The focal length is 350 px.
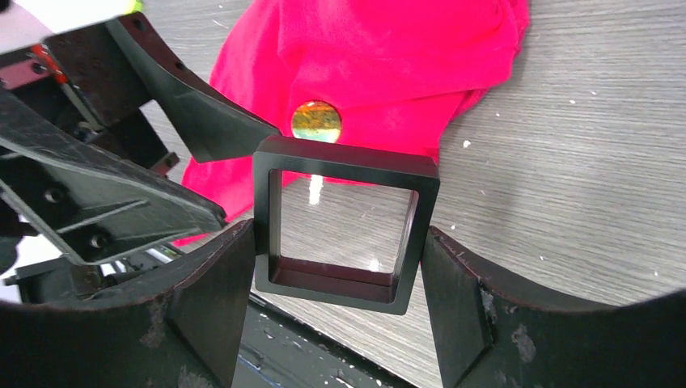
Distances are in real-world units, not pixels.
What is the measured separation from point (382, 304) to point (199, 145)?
16.1 centimetres

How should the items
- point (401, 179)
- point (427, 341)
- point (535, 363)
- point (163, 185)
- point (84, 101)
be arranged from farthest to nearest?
1. point (427, 341)
2. point (84, 101)
3. point (163, 185)
4. point (401, 179)
5. point (535, 363)

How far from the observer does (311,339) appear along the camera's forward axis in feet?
1.083

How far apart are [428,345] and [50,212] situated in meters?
0.251

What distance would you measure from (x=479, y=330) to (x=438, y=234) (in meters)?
0.049

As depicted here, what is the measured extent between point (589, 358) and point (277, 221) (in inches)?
4.58

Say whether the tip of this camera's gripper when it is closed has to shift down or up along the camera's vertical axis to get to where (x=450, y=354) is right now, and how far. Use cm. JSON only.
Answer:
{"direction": "down", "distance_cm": 3.2}

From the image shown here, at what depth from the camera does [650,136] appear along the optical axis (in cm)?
20.0

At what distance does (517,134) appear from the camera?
239 millimetres

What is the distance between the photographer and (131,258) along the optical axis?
1.659 ft

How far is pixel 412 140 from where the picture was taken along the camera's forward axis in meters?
0.256

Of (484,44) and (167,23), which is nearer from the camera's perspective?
(484,44)

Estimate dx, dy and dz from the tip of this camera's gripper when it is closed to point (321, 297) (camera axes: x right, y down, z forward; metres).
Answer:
(-0.007, 0.029, 0.007)

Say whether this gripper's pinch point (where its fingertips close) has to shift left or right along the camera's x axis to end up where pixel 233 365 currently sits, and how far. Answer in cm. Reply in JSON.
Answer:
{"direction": "left", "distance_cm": 3.6}

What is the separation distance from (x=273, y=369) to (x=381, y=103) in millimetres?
282

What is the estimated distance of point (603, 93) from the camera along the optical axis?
0.698ft

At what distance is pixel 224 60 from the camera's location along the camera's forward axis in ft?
1.215

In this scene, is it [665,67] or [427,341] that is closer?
[665,67]

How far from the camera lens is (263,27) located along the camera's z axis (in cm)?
32.4

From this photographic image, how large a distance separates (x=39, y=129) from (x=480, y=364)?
0.188 metres

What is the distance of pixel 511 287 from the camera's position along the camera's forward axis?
0.269ft

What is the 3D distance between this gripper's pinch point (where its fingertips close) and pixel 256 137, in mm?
101

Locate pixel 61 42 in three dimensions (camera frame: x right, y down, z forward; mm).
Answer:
(-147, -79, 179)

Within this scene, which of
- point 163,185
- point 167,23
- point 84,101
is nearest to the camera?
point 163,185

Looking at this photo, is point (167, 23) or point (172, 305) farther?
point (167, 23)

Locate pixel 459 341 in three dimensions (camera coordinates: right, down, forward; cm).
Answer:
(3.3, 4.2, 9.9)

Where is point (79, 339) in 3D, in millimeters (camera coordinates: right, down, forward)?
(-39, 21, 50)
